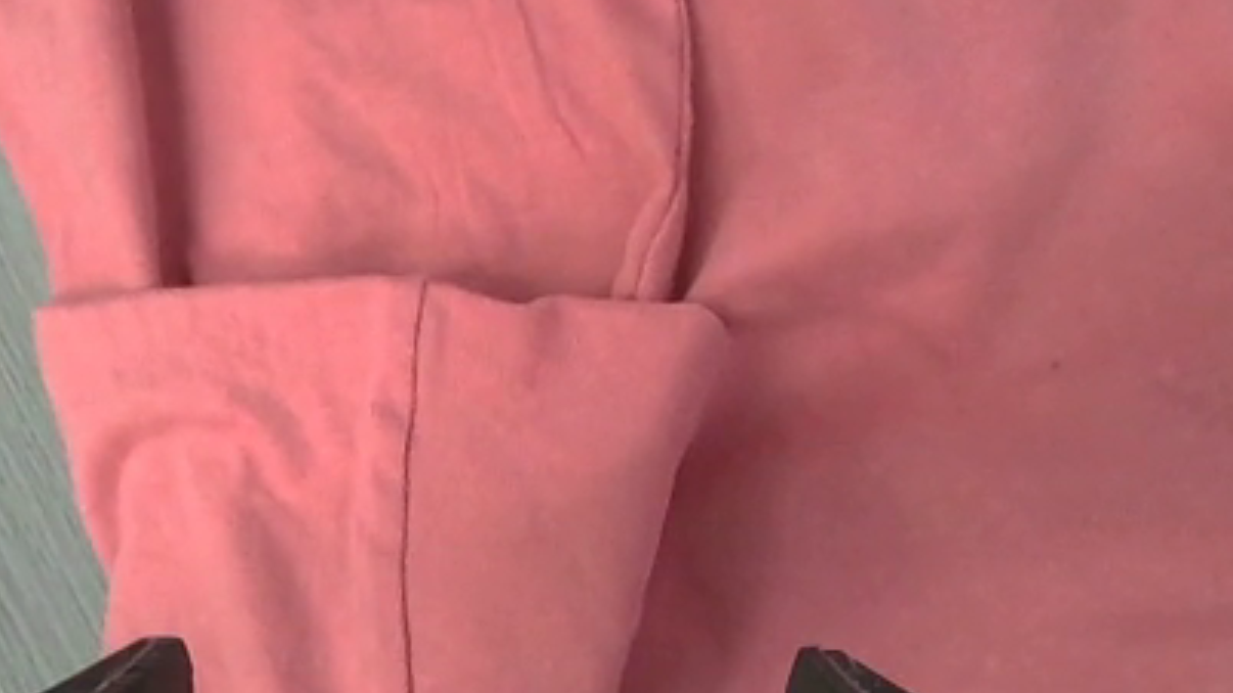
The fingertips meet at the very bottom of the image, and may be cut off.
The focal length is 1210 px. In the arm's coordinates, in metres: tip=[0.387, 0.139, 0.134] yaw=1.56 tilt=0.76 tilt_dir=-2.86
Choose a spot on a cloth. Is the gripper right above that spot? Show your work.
Cloth: at (648, 243)
Going straight down, the gripper lands at: (603, 565)
Gap right in the picture: about 0.003 m
Gap up in the picture: about 0.059 m
Picture right, in the arm's axes = (cos(yaw), sin(yaw)) = (cos(1.56), sin(1.56)) = (0.011, 1.000)
Picture up, in the arm's axes = (-sin(yaw), cos(yaw)) = (-1.000, 0.011)
Move = gap right * picture right + gap up * picture up = 0.003 * (0.011, 1.000) + 0.059 * (-1.000, 0.011) = (-0.059, 0.004) m
Target = tip + move = (0.387, 0.139) + (-0.059, 0.004) = (0.328, 0.143) m
Distance to move = sqrt((-0.059)^2 + 0.004^2) = 0.059 m
Lined up (within 0.02 m)? 0.059 >= 0.02, so no
